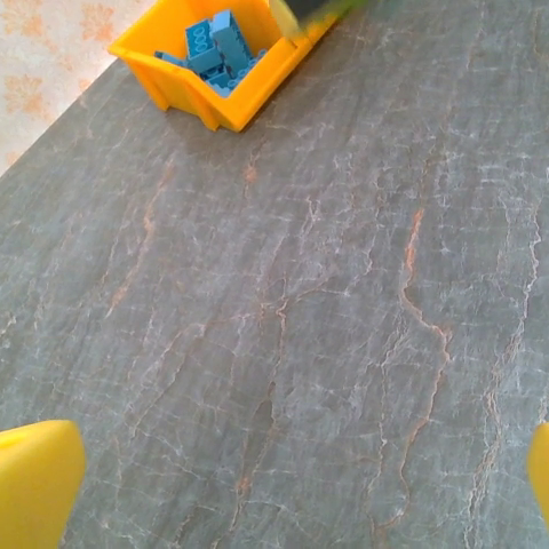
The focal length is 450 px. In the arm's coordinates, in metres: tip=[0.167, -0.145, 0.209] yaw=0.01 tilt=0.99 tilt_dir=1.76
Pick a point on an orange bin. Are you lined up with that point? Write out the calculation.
Orange bin: pixel (252, 90)
Where the gripper would land if lowered vertically: (406, 498)
Gap right in the image ≈ -0.099 m
Gap up in the image ≈ 0.352 m
Image right, in the arm's axes = (cos(yaw), sin(yaw)) = (cos(0.01), sin(0.01)) = (1.000, 0.010)
Image up, in the arm's axes = (-sin(yaw), cos(yaw)) = (-0.010, 1.000)
Move = gap right * image right + gap up * image up = -0.099 * (1.000, 0.010) + 0.352 * (-0.010, 1.000) = (-0.103, 0.351) m
Target = tip + move = (0.167, -0.145) + (-0.103, 0.351) = (0.064, 0.206) m
Distance to move = sqrt((-0.103)^2 + 0.351^2) = 0.366 m
Lined up (within 0.02 m)? 0.366 >= 0.02, so no
